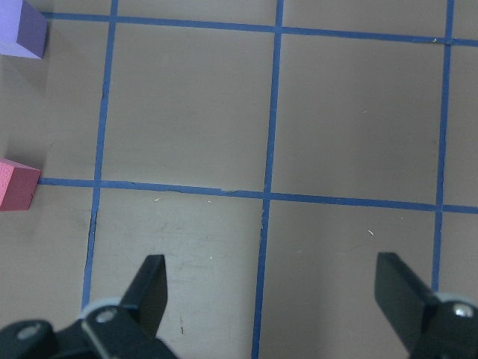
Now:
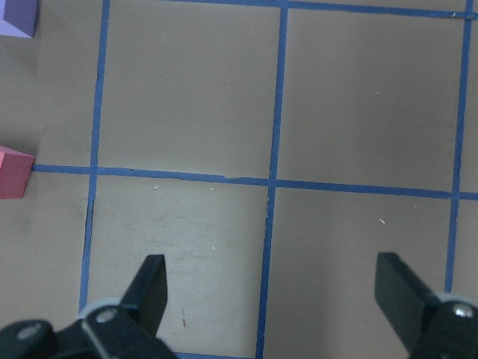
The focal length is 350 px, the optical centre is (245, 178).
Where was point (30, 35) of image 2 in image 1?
[40, 56]
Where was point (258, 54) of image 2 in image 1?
[253, 75]
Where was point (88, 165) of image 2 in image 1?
[92, 179]
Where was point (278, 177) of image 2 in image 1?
[272, 190]
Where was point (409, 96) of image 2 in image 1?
[395, 115]
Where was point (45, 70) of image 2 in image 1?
[53, 89]
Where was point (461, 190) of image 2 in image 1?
[444, 203]
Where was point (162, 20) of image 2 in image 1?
[164, 43]
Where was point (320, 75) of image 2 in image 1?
[312, 95]
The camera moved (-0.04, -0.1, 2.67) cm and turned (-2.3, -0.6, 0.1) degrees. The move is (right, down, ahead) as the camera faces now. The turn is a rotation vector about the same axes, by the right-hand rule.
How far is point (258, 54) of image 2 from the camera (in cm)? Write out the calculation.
Match in image 1: (253, 75)
Lens distortion: small
With the camera's turn undone = (253, 75) rotated by (2.3, 0.6, -0.1) degrees = (257, 59)
Shift in y = 59 - 54 = 5 px, too small to triangulate
Depth by eye: about 46.2 cm
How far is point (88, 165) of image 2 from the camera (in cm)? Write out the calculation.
Match in image 1: (92, 179)
Lens distortion: small
With the camera's turn undone = (92, 179) rotated by (2.3, 0.6, -0.1) degrees = (96, 165)
Shift in x = 96 - 88 = 8 px, too small to triangulate
Depth by eye: about 46.6 cm
